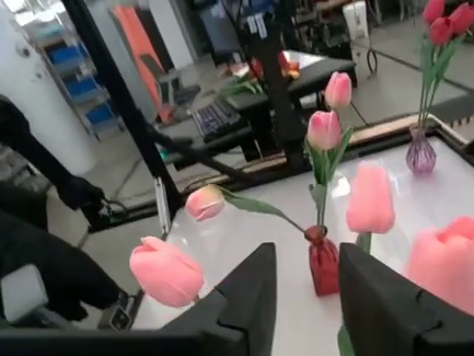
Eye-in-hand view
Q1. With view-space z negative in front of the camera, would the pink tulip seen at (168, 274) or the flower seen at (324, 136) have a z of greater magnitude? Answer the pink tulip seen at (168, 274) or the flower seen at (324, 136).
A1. the flower

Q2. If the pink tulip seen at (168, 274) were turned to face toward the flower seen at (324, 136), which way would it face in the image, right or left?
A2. right

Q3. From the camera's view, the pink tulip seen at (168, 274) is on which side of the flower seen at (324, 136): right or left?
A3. left

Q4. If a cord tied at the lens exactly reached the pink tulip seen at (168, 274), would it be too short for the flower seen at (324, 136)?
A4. yes

